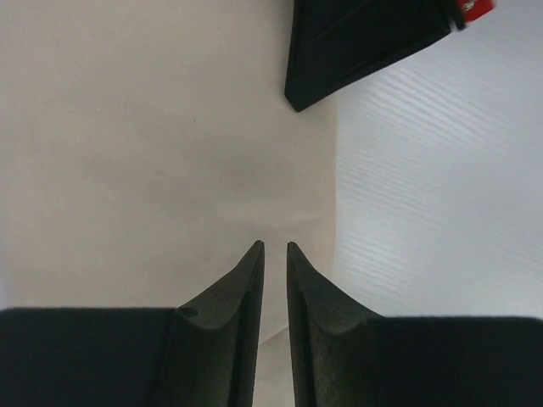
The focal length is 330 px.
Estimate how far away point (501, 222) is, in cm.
23.1
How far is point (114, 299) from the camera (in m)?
0.23
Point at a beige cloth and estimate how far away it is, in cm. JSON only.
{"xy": [163, 154], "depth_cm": 21.1}
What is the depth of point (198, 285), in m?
0.23
